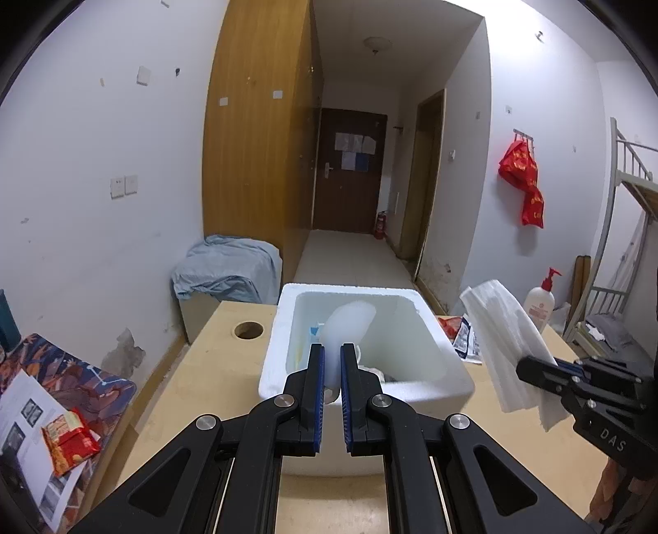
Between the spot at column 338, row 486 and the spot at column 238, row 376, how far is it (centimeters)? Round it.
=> around 23 centimeters
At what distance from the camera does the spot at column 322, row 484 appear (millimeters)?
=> around 228 millimeters
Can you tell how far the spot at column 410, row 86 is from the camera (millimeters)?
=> around 2588 millimeters
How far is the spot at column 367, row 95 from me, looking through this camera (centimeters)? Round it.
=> around 316 centimeters
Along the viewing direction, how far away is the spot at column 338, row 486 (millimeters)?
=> around 225 millimeters
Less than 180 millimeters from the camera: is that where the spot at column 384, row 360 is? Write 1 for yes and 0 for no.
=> 0
